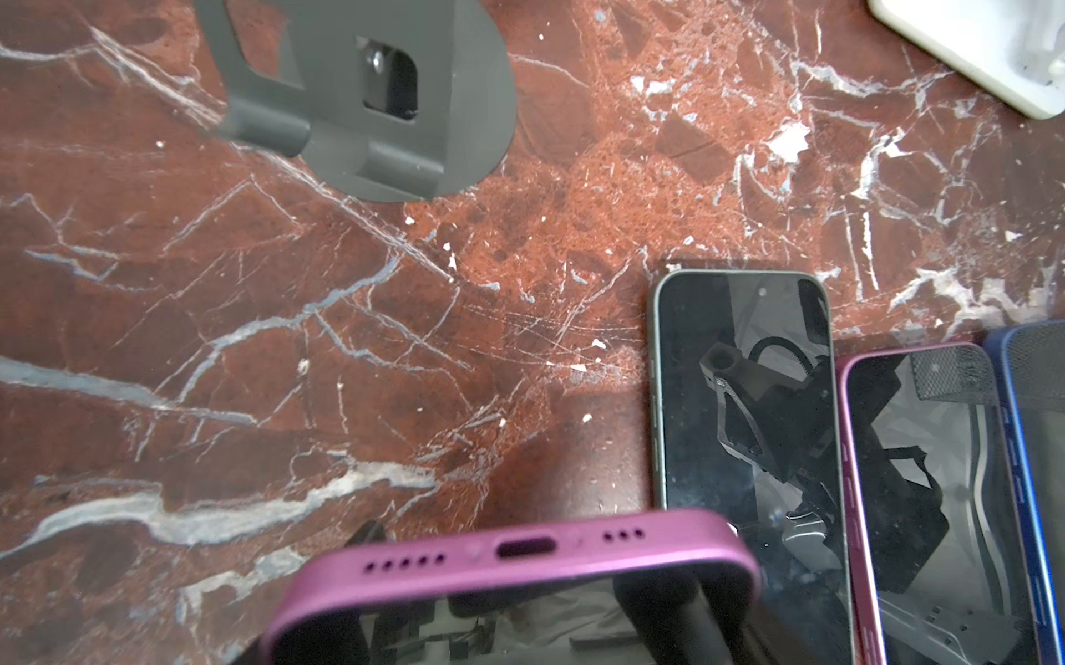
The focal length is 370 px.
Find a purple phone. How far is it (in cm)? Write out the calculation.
Location: (615, 589)
Edges: (277, 611), (759, 581)
Size in pixels = √((759 − 277)² + (611 − 581)²) = 483 px
True size ≈ 6.7 cm
Depth = focal length × true size ÷ size in pixels = 370 × 6.7 ÷ 483 = 5.1 cm
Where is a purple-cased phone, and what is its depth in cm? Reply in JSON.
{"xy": [383, 573], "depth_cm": 5.0}
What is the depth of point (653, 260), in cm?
14.6
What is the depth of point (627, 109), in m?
0.151
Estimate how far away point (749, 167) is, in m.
0.157
